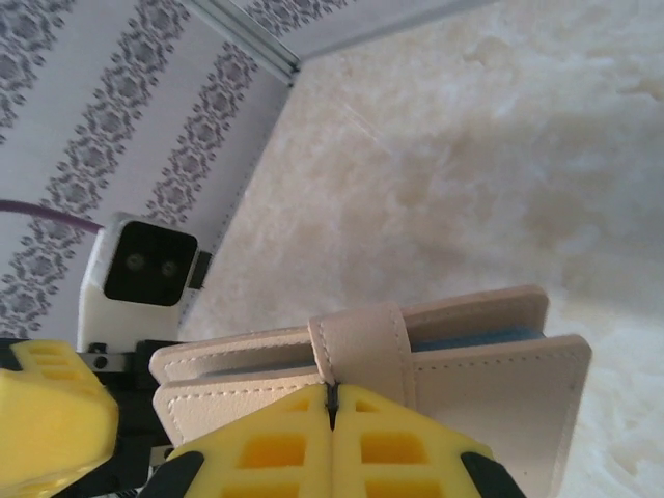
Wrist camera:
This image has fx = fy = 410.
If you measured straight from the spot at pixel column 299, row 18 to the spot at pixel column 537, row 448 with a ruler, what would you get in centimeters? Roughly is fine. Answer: 66
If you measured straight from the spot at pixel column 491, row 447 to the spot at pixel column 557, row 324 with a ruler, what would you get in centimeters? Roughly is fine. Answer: 17
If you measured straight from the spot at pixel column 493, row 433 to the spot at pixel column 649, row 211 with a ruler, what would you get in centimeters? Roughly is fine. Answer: 20
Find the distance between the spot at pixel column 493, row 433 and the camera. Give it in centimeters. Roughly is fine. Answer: 10
